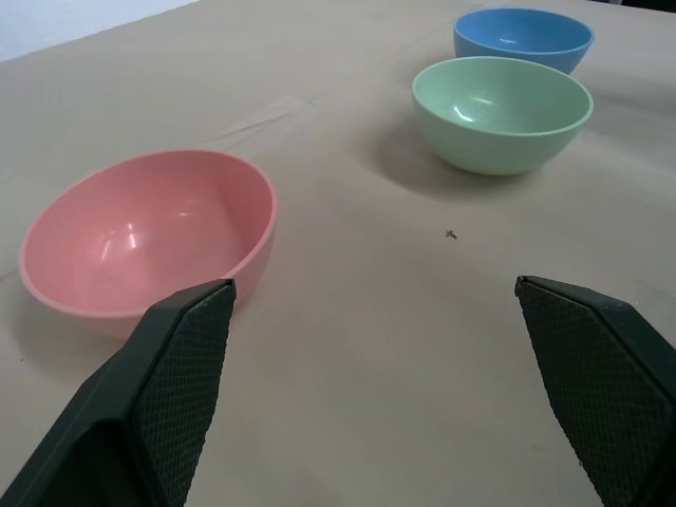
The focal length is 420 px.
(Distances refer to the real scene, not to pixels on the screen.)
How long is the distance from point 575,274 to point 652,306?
4.3 centimetres

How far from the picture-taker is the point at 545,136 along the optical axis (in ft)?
0.887

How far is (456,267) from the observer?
26.0 centimetres

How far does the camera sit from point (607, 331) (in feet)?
0.230

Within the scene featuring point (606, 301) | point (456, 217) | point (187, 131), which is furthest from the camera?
point (187, 131)

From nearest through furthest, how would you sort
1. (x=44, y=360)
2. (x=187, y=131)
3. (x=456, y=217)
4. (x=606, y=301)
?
(x=606, y=301)
(x=44, y=360)
(x=456, y=217)
(x=187, y=131)

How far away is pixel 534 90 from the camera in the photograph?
1.131 feet

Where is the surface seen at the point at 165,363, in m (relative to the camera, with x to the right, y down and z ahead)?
(-0.027, 0.017, 0.065)

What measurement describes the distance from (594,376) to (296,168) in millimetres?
298

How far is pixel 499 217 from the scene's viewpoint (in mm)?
292

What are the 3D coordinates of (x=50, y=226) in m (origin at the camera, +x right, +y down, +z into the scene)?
(-0.166, -0.017, 0.237)

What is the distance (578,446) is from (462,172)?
0.276 meters

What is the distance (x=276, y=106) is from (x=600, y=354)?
0.405m

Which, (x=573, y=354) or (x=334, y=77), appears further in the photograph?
(x=334, y=77)

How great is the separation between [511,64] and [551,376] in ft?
1.127

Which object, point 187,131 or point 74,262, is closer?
point 74,262

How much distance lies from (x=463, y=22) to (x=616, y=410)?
489 mm

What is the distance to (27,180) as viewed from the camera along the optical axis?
347 mm

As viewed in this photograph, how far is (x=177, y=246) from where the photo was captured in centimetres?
27.4

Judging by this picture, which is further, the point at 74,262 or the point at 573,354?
the point at 74,262

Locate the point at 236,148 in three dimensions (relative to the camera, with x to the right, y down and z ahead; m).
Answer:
(-0.091, -0.095, 0.370)

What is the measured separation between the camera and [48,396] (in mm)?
208

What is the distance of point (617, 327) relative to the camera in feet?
0.228
